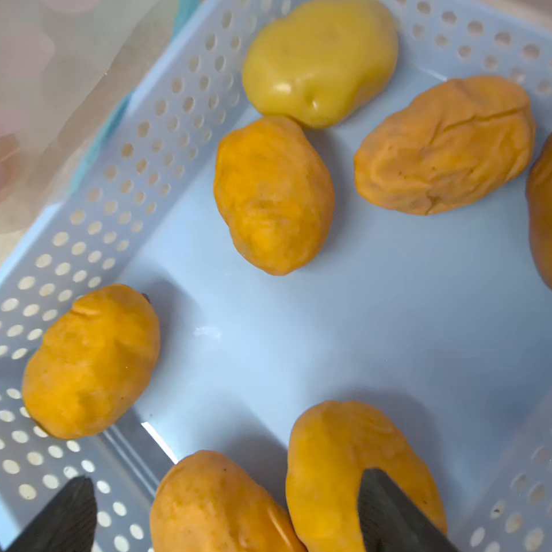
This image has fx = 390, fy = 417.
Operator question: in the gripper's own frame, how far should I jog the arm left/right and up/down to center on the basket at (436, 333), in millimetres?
110 millimetres to the right, 29 millimetres down
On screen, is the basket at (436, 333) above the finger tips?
yes
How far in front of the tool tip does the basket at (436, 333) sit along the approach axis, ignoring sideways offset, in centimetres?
11.0 centimetres
